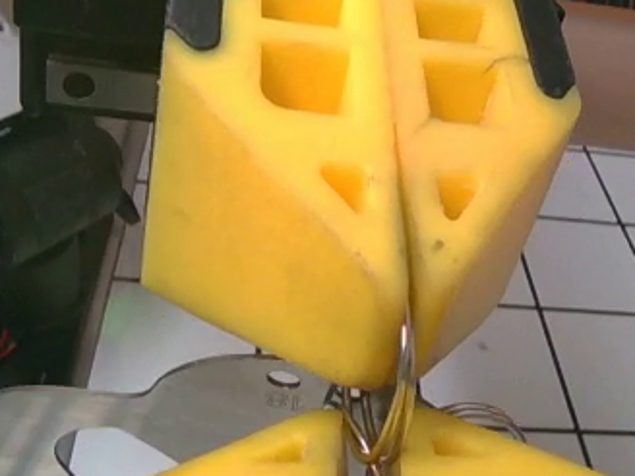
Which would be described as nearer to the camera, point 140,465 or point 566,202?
point 140,465

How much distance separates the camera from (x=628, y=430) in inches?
19.19

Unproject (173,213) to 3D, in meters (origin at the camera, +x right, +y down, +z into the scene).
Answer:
(-0.016, -0.003, 0.087)

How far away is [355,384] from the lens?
0.261 ft

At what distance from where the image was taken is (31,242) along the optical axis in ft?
1.260

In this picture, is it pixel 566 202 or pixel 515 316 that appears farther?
pixel 566 202

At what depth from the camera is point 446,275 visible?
0.075 meters

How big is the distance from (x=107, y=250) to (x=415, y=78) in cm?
46.2

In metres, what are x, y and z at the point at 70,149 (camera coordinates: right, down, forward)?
(-0.127, -0.046, 0.396)

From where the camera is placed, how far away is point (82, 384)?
45.4cm

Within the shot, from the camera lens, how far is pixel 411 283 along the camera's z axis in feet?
0.246

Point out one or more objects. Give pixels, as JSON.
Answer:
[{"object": "flat silvery key", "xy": [186, 409]}, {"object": "keyring", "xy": [401, 378]}]

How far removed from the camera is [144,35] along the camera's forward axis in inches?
5.37

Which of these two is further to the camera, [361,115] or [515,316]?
[515,316]

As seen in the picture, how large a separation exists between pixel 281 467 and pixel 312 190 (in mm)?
27

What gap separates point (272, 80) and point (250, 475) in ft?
0.137

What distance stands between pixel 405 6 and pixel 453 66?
10 millimetres

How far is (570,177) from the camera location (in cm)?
67.5
